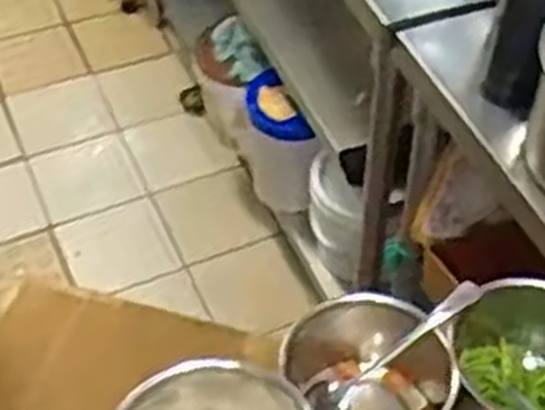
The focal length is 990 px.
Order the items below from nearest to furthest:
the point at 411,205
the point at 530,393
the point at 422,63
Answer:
1. the point at 530,393
2. the point at 422,63
3. the point at 411,205

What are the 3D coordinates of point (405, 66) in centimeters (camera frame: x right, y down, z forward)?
(14.4, -15.0, 106.8)

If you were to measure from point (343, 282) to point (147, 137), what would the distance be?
0.611 metres

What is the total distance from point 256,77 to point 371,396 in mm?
865

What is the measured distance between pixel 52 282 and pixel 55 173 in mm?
259

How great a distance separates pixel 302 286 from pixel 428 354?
0.922 meters

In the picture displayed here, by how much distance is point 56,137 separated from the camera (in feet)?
6.816

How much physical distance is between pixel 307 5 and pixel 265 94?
0.180 m

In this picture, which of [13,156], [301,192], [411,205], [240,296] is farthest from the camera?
[13,156]

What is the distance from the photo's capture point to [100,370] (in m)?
1.681

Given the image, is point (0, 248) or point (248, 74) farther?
point (0, 248)

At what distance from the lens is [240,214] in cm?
191.6

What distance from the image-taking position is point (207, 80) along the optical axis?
5.901 ft

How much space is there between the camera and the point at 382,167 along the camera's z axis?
4.235ft

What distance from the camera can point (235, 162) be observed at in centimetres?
197.4

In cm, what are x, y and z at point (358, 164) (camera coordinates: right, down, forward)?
(11.6, -5.4, 133.1)

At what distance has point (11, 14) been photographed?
2.390m

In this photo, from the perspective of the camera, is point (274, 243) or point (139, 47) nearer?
point (274, 243)

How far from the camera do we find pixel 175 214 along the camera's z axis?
1.952m

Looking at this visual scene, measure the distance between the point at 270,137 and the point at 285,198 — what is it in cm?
11.8

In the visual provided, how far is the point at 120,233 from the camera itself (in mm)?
1941

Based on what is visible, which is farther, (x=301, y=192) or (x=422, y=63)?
(x=301, y=192)

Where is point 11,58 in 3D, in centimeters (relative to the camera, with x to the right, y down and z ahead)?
(-58.4, -32.9, 227.0)
